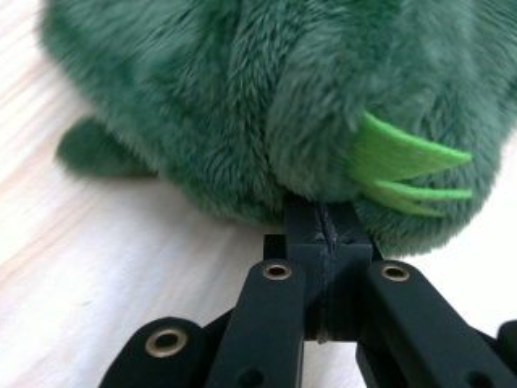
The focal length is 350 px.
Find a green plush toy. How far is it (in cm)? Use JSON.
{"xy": [323, 101], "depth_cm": 8.5}
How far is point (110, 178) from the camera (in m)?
0.123
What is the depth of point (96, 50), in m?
0.091
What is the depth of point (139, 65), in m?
0.089
